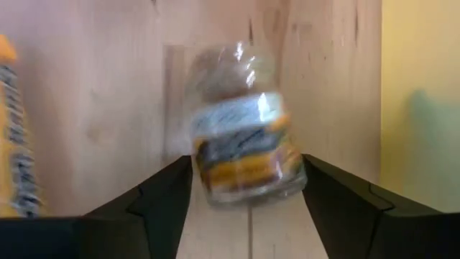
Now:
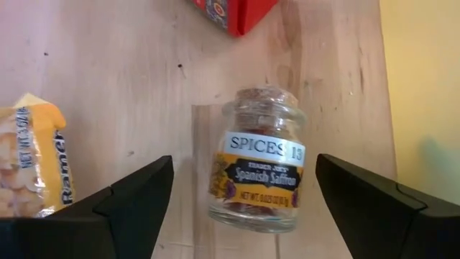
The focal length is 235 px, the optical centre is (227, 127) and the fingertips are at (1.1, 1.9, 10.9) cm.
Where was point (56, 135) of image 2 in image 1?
[4, 77]
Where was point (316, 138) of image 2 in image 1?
[301, 88]
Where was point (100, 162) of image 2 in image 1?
[62, 110]
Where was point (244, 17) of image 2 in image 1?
out of view
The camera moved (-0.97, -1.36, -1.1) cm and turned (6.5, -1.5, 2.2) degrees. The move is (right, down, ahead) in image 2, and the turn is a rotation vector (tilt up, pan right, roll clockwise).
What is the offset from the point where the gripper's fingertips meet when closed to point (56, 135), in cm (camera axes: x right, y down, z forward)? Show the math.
Match in image 1: (4, 77)
Lens distortion: small
With the camera's turn undone = (4, 77) rotated by (-6.5, 1.5, -2.2) degrees = (17, 113)
Shift in x = 17 − 56 = -39 px
Pixels from centre = 17 − 227 = -210 px
Depth = (focal length × move right − pixels from centre × move ahead) ÷ shift = (235 × (-0.97) − (-210) × (-1.1)) ÷ (-39) = (-227.95 − 231) ÷ (-39) = -458.95 ÷ (-39) = 11.8 cm
Right of the camera = (x − centre x) × depth ÷ focal length = (56 − 227) × 11.8 ÷ 235 = -8.6 cm
Down from the camera = (y − centre y) × depth ÷ focal length = (135 − 127) × 11.8 ÷ 235 = 0.4 cm
Offset = (right, down, depth) − fingertips = (-8.6, 0.4, 11.8) − (1.1, 1.9, 10.9) = (-9.7, -1.5, 0.9) cm
If I closed now, would that point be between the fingertips? no
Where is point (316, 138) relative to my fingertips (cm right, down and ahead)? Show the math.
Match in image 1: (301, 88)
Lens distortion: small
With the camera's turn undone = (301, 88) rotated by (-6.5, 1.5, -2.2) degrees = (306, 112)
Shift in y = 112 − 138 = -26 px
Pixels from centre = 112 − 127 = -15 px
Depth = (focal length × move down − pixels from centre × move ahead) ÷ shift = (235 × (-1.36) − (-15) × (-1.1)) ÷ (-26) = (-319.6 − 16.5) ÷ (-26) = -336.1 ÷ (-26) = 12.9 cm
Right of the camera = (x − centre x) × depth ÷ focal length = (316 − 227) × 12.9 ÷ 235 = 4.9 cm
Down from the camera = (y − centre y) × depth ÷ focal length = (138 − 127) × 12.9 ÷ 235 = 0.6 cm
Offset = (right, down, depth) − fingertips = (4.9, 0.6, 12.9) − (1.1, 1.9, 10.9) = (3.8, -1.3, 2.0) cm
If I closed now, would that point be between the fingertips? no
